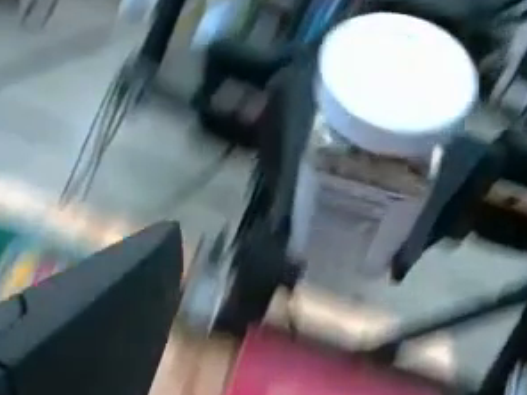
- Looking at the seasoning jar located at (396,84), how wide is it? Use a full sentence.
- Side to side, the width of the seasoning jar located at (396,84) is about 3.9 centimetres.
